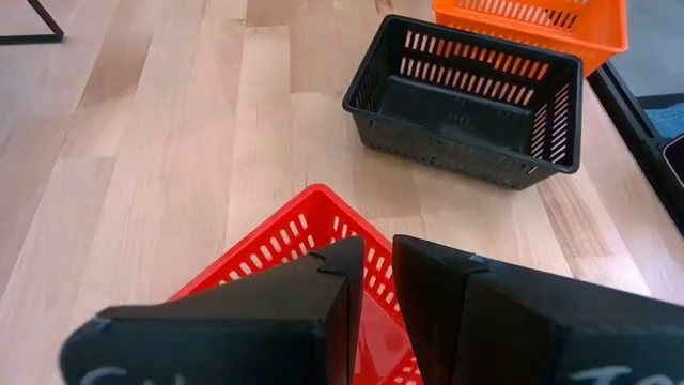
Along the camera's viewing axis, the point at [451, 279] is 67 mm out.
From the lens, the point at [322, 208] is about 218 mm away.
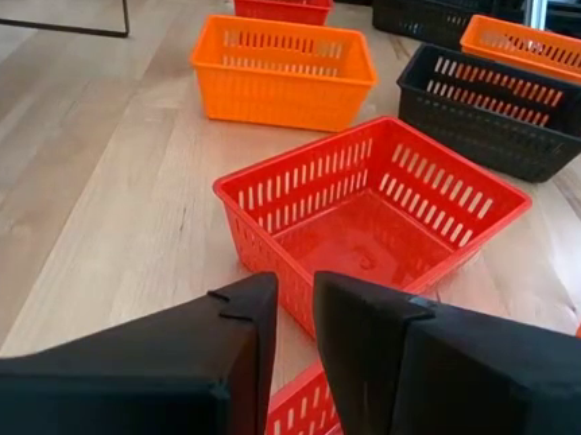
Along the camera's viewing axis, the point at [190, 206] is 317 mm out.
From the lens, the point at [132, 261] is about 271 mm away.
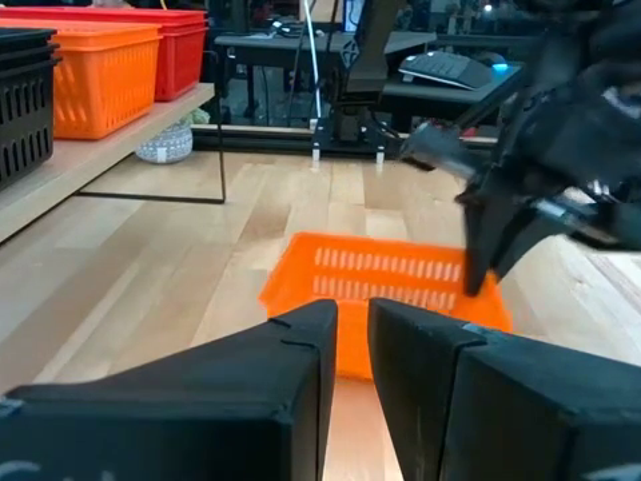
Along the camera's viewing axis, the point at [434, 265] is 372 mm out.
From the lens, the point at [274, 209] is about 615 mm away.
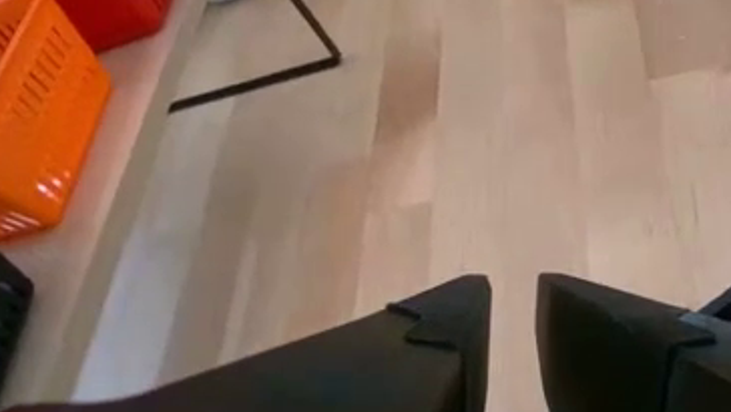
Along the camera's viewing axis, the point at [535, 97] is 453 mm out.
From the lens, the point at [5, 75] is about 313 mm away.
